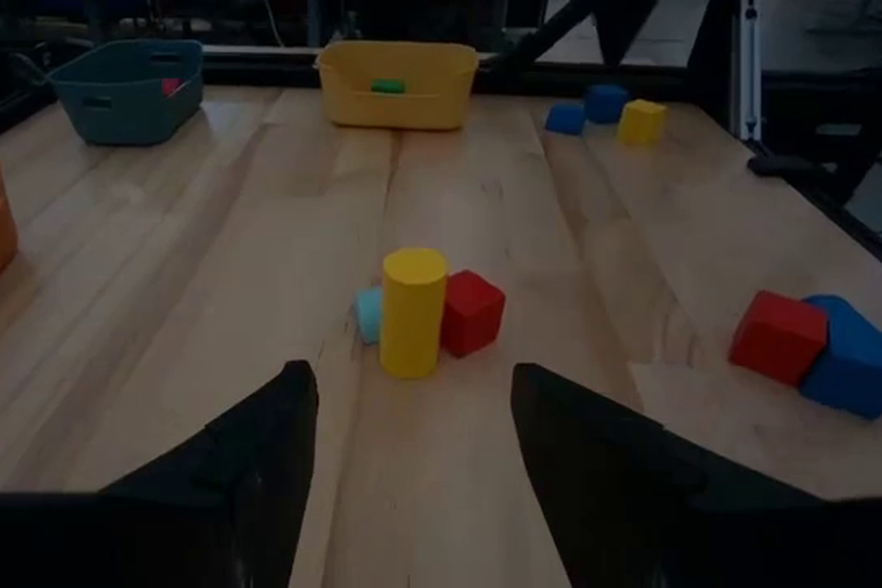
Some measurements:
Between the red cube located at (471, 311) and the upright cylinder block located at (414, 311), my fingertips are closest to the upright cylinder block.
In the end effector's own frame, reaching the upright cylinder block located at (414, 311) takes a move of 0.7 cm to the right, 2.9 cm down and 12.2 cm forward.
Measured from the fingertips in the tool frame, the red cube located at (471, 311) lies 3.6 cm to the right, 3.7 cm down and 14.2 cm forward.
